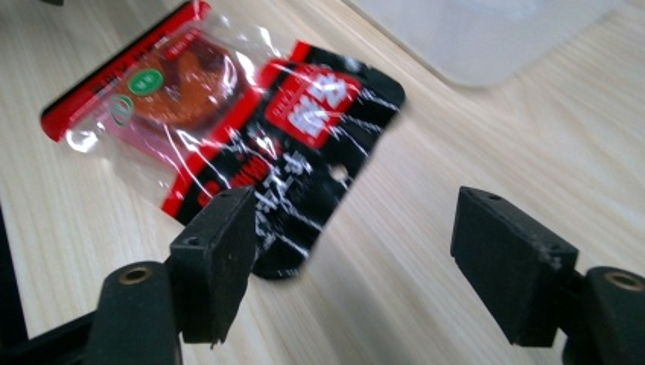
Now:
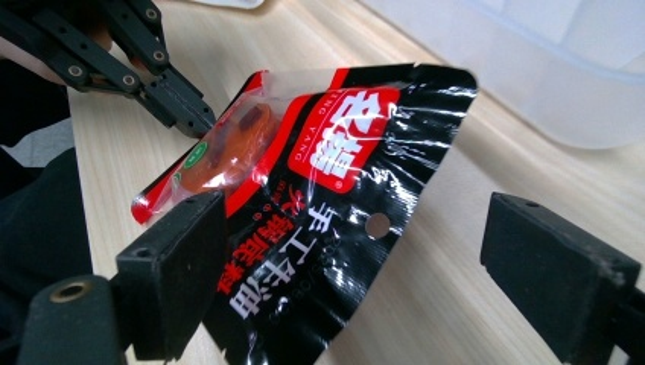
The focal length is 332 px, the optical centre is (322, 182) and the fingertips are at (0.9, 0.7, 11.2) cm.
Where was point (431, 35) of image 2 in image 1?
out of view
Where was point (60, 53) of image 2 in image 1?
out of view
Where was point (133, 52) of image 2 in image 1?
out of view
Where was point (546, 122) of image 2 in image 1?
[443, 65]
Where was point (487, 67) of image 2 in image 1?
[399, 17]
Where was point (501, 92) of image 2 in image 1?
[409, 39]
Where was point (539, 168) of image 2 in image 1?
[437, 102]
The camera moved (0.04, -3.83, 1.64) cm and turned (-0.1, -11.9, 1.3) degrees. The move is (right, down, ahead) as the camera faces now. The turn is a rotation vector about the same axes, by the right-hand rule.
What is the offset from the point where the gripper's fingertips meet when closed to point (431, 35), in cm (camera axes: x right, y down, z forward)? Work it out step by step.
Match in image 1: out of view, so can't triangulate
Depth by eye ≈ 17.6 cm
Right of the camera = (x - centre x) × depth / focal length = (431 - 322) × 17.6 / 332 = 5.8 cm
Down from the camera = (y - centre y) × depth / focal length = (35 - 182) × 17.6 / 332 = -7.8 cm
From the fingertips = (right, down, depth) - fingertips = (5.8, -7.8, 17.6) - (0.9, 0.7, 11.2) = (4.9, -8.5, 6.4) cm
Between the fingers? no
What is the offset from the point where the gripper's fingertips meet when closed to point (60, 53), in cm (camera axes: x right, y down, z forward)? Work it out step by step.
Match in image 1: out of view, so can't triangulate
Depth by eye ≈ 16.2 cm
Right of the camera ≈ -12.9 cm
Down from the camera ≈ -6.4 cm
From the fingertips = (right, down, depth) - fingertips = (-12.9, -6.4, 16.2) - (0.9, 0.7, 11.2) = (-13.8, -7.1, 5.0) cm
Between the fingers? no
